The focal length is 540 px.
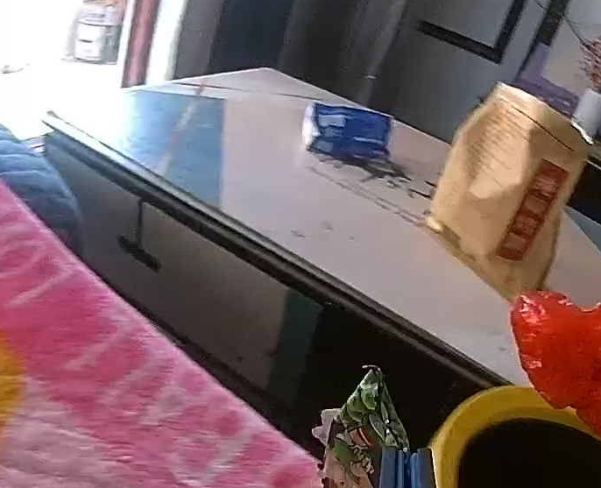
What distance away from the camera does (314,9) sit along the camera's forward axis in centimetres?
201.5

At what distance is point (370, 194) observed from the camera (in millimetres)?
852

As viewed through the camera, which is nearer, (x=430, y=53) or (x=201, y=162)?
(x=201, y=162)

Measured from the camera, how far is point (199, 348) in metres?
0.850

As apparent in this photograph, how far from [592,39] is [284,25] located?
3.922 feet

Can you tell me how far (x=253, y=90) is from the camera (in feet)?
3.967

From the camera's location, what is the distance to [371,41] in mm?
2054

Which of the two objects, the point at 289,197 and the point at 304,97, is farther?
the point at 304,97

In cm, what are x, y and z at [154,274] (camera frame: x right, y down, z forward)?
(-23.6, 4.3, 84.8)

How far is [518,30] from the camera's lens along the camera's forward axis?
6.584 ft

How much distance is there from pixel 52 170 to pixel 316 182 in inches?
15.92

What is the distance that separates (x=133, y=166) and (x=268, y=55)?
4.410 feet

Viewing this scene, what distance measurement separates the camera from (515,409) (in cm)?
38.3

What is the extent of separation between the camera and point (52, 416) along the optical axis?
9.20 inches

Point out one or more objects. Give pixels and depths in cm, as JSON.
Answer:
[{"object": "pink blanket", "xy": [16, 371], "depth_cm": 25.1}]

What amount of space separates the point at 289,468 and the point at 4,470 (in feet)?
0.449

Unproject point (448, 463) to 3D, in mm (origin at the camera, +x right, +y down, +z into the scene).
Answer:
(92, 138, 310)

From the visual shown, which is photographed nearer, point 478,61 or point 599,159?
point 599,159
